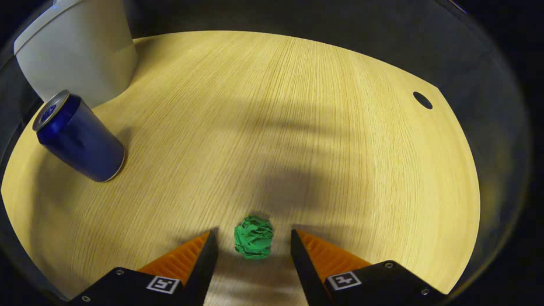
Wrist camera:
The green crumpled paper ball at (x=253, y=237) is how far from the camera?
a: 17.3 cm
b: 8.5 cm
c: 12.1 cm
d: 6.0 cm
c
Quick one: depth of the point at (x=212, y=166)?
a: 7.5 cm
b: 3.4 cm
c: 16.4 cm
c
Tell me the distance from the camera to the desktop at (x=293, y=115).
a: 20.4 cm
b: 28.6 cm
a
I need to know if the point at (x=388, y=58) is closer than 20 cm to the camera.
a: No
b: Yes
a
